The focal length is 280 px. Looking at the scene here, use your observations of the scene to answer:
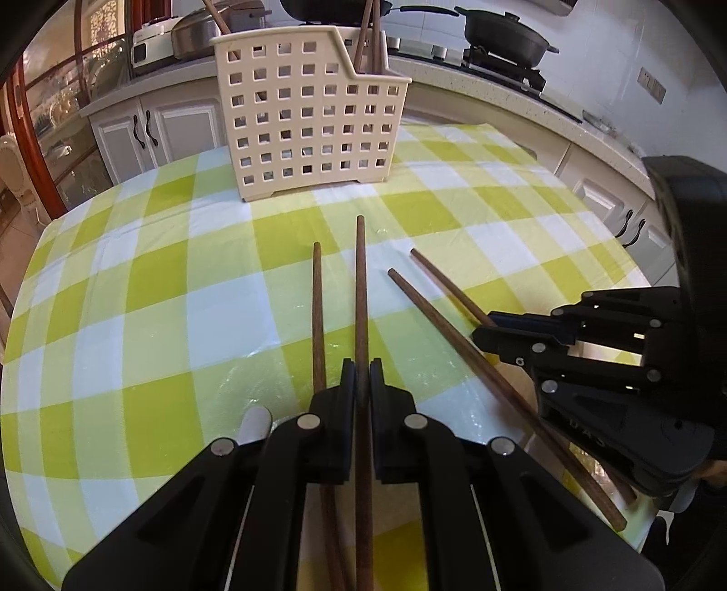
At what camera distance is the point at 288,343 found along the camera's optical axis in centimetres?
15.4

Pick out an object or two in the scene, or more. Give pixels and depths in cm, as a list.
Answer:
- chopsticks (361,291): 17.7 cm
- cloth (136,318): 14.8 cm
- basket (309,114): 17.5 cm

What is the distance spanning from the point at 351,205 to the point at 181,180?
0.196 metres

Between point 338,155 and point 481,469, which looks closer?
point 481,469

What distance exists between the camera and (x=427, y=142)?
33.2 centimetres

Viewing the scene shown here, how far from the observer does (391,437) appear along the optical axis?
0.075m

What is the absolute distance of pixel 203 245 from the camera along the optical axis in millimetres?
190

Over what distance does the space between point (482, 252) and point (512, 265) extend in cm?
2.9

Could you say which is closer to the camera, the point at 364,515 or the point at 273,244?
the point at 364,515

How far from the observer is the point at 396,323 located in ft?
0.553

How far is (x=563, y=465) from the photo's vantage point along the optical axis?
0.116 metres

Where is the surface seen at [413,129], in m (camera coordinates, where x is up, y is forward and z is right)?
(0.252, 0.356, 0.075)

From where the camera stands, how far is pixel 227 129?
15.9cm

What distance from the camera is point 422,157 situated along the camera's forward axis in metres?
0.299

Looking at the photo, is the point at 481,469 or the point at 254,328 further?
the point at 254,328

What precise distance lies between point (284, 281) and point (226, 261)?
49mm

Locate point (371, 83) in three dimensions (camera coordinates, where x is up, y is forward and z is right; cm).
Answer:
(16.1, 16.4, 0.7)

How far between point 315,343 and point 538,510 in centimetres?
13.5
